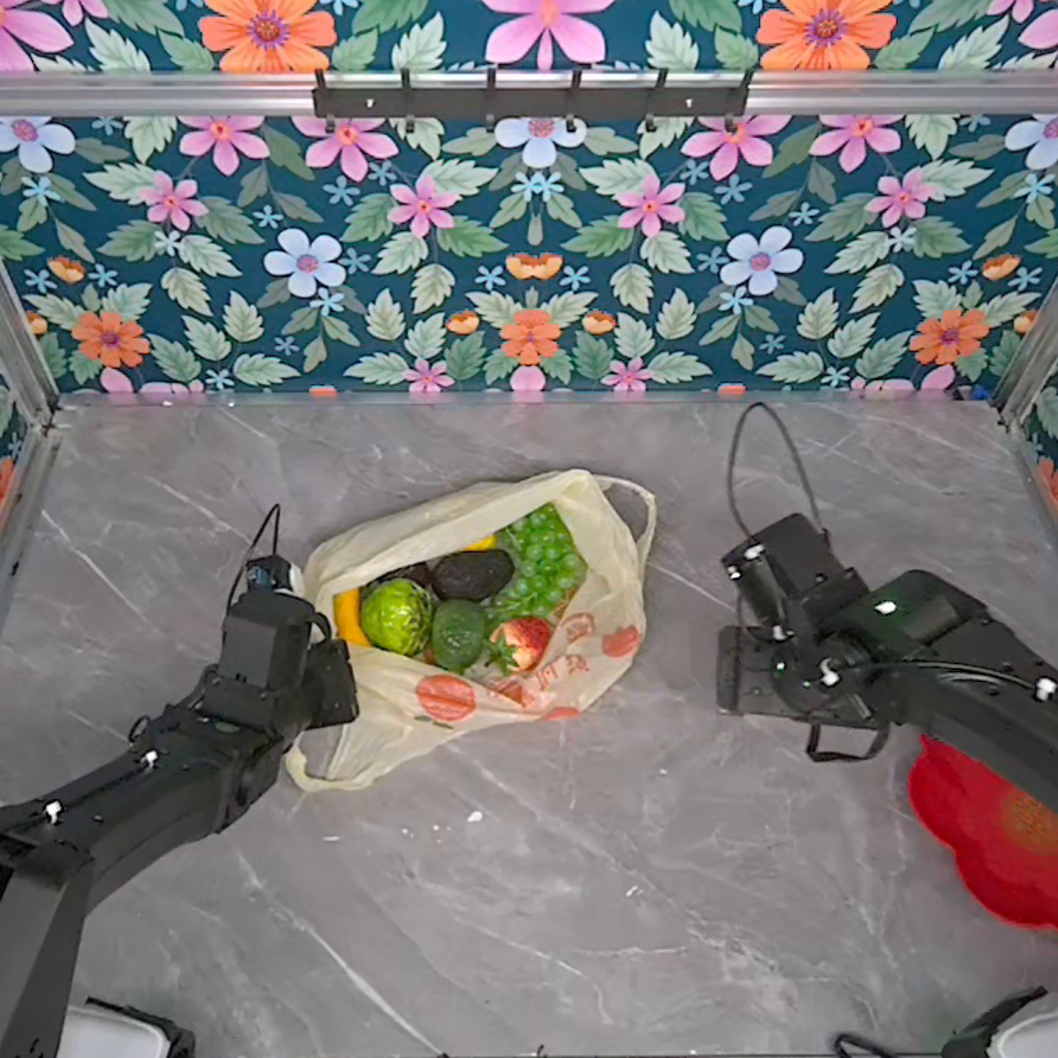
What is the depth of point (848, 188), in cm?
105.6
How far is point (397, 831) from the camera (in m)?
0.900
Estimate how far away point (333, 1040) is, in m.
0.799
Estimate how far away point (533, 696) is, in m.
0.952
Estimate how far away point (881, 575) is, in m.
1.079
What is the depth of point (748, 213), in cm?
107.8
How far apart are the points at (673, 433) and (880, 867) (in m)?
0.526
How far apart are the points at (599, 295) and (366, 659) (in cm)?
49.8
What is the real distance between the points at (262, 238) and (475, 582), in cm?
43.7
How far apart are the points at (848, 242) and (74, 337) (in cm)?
88.8
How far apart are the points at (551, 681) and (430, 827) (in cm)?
17.4
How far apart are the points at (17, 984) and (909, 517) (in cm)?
98.0
